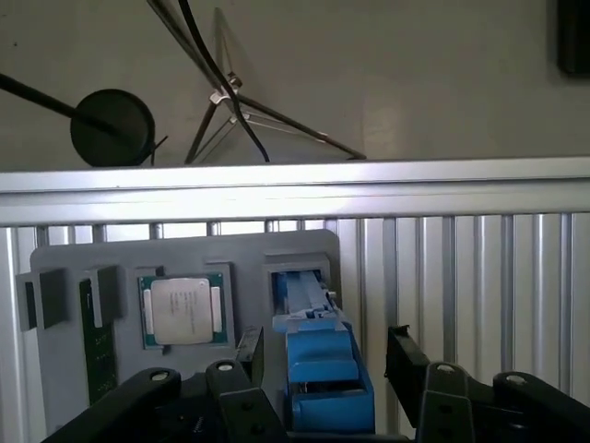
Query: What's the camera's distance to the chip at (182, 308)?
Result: 0.225 m
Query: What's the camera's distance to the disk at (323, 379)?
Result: 0.101 m
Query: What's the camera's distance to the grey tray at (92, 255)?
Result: 0.238 m
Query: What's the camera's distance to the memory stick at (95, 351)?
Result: 0.220 m
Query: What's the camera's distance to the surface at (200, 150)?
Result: 1.018 m
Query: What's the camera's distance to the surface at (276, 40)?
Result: 1.025 m
